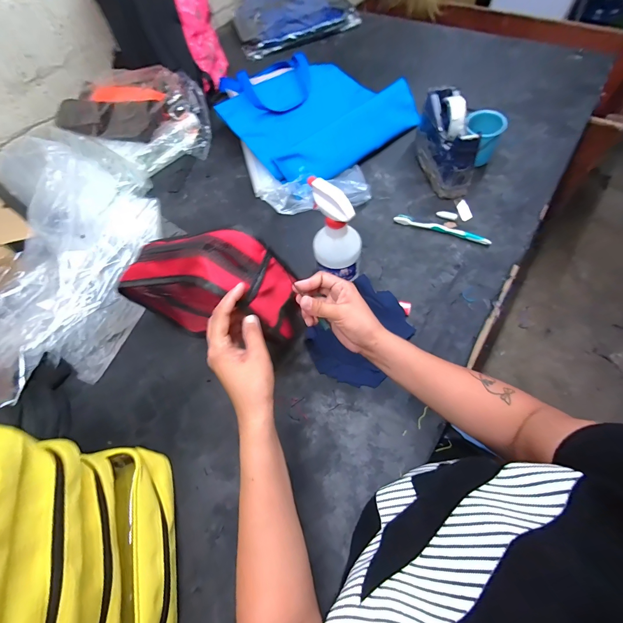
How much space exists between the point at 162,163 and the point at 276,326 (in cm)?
62.7

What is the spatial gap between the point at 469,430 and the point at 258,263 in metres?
0.316

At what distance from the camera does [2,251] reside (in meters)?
0.615

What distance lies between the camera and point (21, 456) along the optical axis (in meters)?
0.262

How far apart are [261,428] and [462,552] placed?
188 millimetres

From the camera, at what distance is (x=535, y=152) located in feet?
2.186

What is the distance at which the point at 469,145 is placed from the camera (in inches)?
21.67

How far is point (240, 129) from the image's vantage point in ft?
2.409

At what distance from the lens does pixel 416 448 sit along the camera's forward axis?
42.2 centimetres

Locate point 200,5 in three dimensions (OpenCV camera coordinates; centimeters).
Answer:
(-28.7, -78.8, 77.6)

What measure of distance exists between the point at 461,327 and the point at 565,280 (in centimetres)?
129.0

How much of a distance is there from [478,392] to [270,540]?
26.4cm

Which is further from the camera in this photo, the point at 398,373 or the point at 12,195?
the point at 12,195

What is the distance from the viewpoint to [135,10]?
71.9cm

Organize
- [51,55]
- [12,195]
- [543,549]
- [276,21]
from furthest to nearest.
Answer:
[276,21], [51,55], [12,195], [543,549]

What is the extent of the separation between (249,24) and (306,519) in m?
1.368

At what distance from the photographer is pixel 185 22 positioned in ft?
2.503

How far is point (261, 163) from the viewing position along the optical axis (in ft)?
2.306

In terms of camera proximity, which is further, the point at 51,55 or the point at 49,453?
the point at 51,55

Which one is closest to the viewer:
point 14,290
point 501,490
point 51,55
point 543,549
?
point 543,549

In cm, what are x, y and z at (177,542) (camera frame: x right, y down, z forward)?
(-17.7, 30.4, 39.6)

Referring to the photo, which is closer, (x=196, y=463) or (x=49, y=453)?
(x=49, y=453)

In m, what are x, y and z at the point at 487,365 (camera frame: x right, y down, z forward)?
(0.743, 0.229, 1.270)
